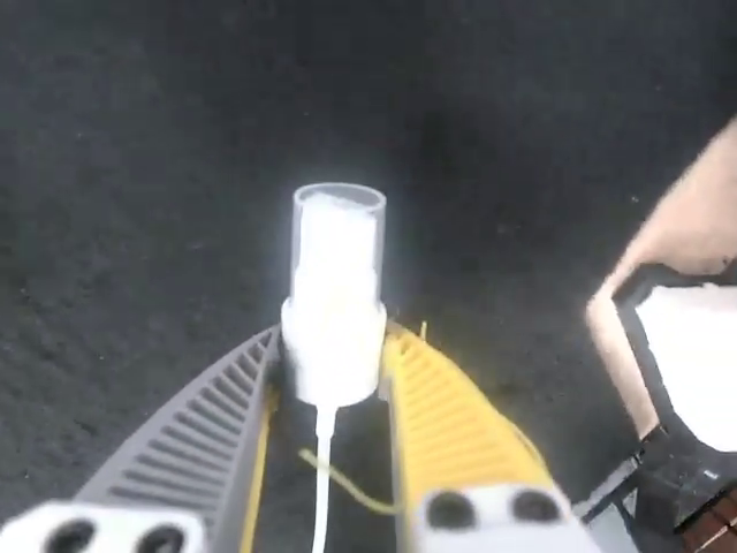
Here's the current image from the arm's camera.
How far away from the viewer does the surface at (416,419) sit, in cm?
Looks like 10.1 centimeters.
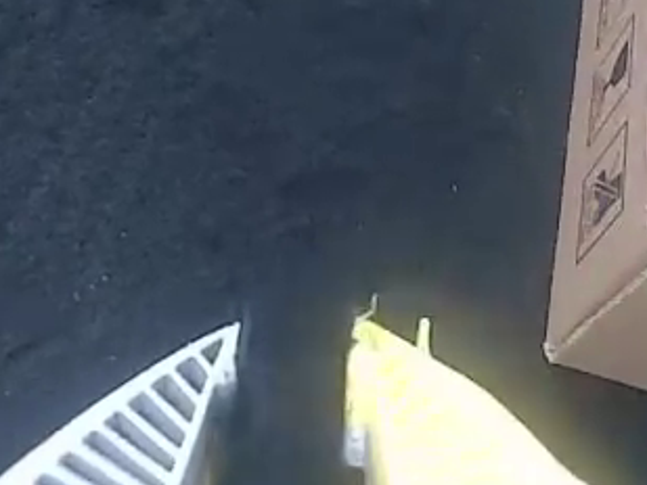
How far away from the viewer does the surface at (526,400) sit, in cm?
Looks like 20.1 centimeters.
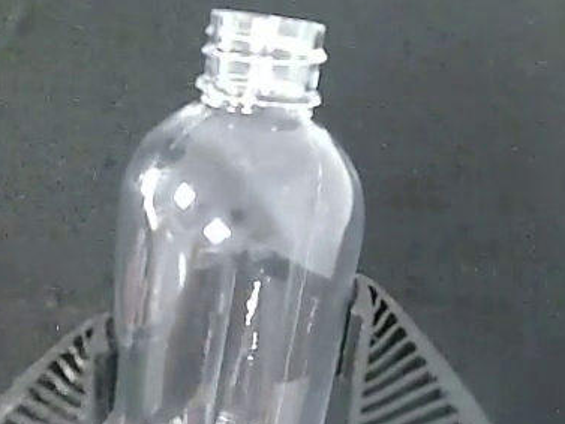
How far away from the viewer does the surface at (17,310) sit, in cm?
Looks like 27.9 centimeters.
